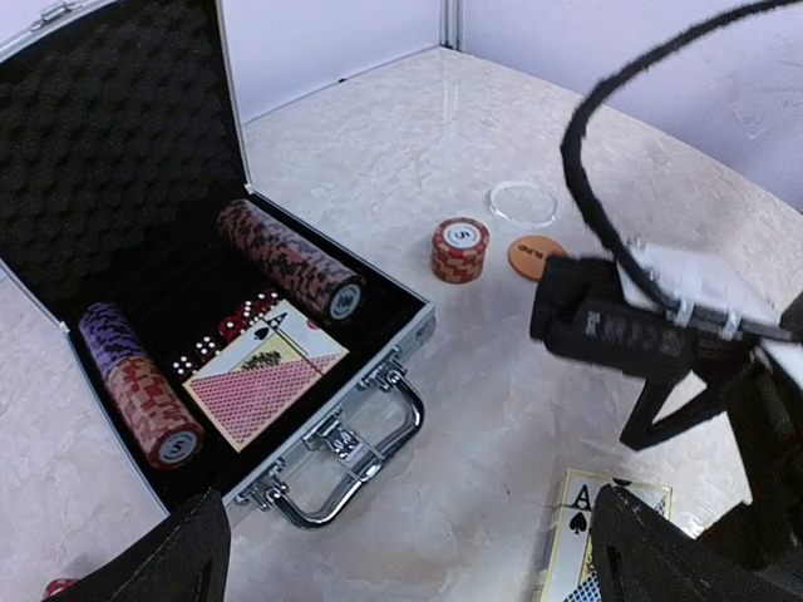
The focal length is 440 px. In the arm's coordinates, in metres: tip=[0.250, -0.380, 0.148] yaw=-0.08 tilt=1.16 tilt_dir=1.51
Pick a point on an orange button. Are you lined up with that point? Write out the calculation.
Orange button: at (528, 253)
Going straight down, the gripper lands at: (418, 574)
Gap right in the image ≈ 0.095 m
Gap up in the image ≈ 0.227 m
Image right, in the arm's axes = (cos(yaw), sin(yaw)) = (cos(-0.08), sin(-0.08)) = (0.997, -0.080)
Image up, in the arm's axes = (-sin(yaw), cos(yaw)) = (0.080, 0.997)
Move = gap right × image right + gap up × image up = 0.095 × (0.997, -0.080) + 0.227 × (0.080, 0.997) = (0.113, 0.219) m
Target = tip + move = (0.250, -0.380) + (0.113, 0.219) = (0.363, -0.161) m
Length of the move = √(0.113² + 0.219²) = 0.246 m
Lined up (within 0.02 m)? 0.246 ≥ 0.02, so no
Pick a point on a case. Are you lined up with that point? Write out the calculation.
Case: at (123, 159)
Going straight down, the gripper lands at: (418, 574)
Gap right in the image ≈ -0.194 m
Gap up in the image ≈ 0.221 m
Image right, in the arm's axes = (cos(yaw), sin(yaw)) = (cos(-0.08), sin(-0.08)) = (0.997, -0.080)
Image up, in the arm's axes = (-sin(yaw), cos(yaw)) = (0.080, 0.997)
Move = gap right × image right + gap up × image up = -0.194 × (0.997, -0.080) + 0.221 × (0.080, 0.997) = (-0.176, 0.236) m
Target = tip + move = (0.250, -0.380) + (-0.176, 0.236) = (0.074, -0.144) m
Length of the move = √((-0.176)² + 0.236²) = 0.294 m
Lined up (within 0.02 m)? 0.294 ≥ 0.02, so no
